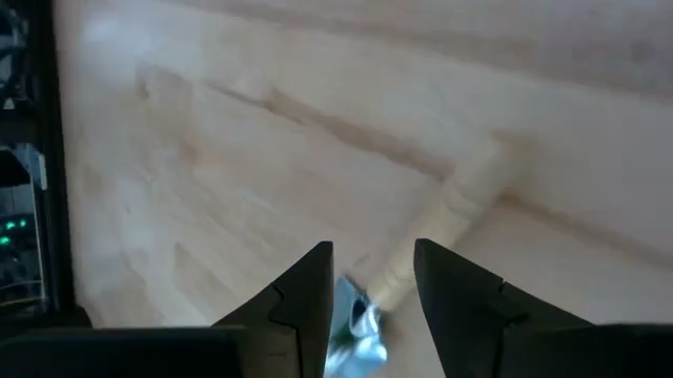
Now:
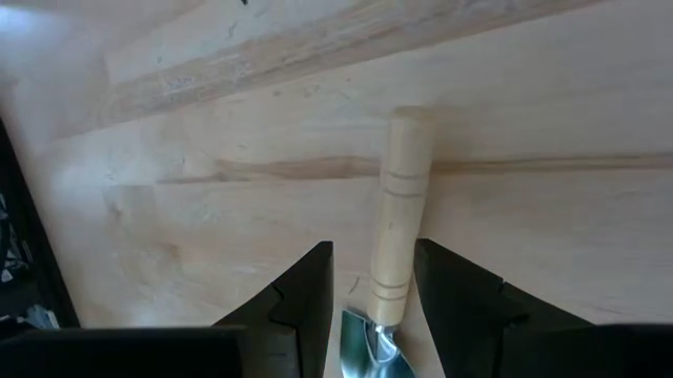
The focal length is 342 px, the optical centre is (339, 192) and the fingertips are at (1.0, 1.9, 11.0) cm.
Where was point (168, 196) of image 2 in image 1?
[207, 101]
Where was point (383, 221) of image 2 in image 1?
[426, 223]
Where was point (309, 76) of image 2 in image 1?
[411, 50]
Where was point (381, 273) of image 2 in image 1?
[400, 266]
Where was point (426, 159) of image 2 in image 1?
[497, 188]
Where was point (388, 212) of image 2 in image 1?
[436, 220]
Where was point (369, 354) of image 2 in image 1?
[350, 326]
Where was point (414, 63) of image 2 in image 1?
[526, 89]
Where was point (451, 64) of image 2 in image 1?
[563, 107]
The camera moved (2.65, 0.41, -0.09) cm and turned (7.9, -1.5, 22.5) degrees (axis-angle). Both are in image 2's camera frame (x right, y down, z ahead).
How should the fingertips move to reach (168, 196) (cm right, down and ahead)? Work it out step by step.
Match in image 1: (207, 101)
Lens distortion: small
Corrected for the turn = (207, 101) rotated by (-7.9, 1.5, -22.5) degrees = (204, 203)
Parallax in x = 204 - 168 = 36 px
Pixels from centre = 204 - 339 = -135 px
Depth = (focal length × move right - pixels from centre × move ahead) / parallax = (342 × 2.65 - (-135) × (-0.09)) / 36 = (906.3 - 12.15) / 36 = 894.15 / 36 = 24.8 cm
Right of the camera = (x - centre x) × depth / focal length = (168 - 339) × 24.8 / 342 = -12.4 cm
Down from the camera = (y - centre y) × depth / focal length = (196 - 192) × 24.8 / 342 = 0.3 cm
Offset = (right, down, depth) - fingertips = (-12.4, 0.3, 24.8) - (1.0, 1.9, 11.0) = (-13.4, -1.6, 13.8) cm
Between the fingers? no
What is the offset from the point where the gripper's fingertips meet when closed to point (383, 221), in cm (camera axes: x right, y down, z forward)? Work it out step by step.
Match in image 1: (426, 223)
Lens distortion: small
Corrected for the turn = (426, 223) rotated by (-7.9, 1.5, -22.5) degrees = (451, 232)
Parallax in x = 451 - 383 = 68 px
Pixels from centre = 451 - 339 = 112 px
Depth = (focal length × move right - pixels from centre × move ahead) / parallax = (342 × 2.65 - 112 × (-0.09)) / 68 = (906.3 - (-10.08)) / 68 = 916.38 / 68 = 13.5 cm
Right of the camera = (x - centre x) × depth / focal length = (383 - 339) × 13.5 / 342 = 1.7 cm
Down from the camera = (y - centre y) × depth / focal length = (221 - 192) × 13.5 / 342 = 1.1 cm
Offset = (right, down, depth) - fingertips = (1.7, 1.1, 13.5) - (1.0, 1.9, 11.0) = (0.7, -0.8, 2.5) cm
Between the fingers? no
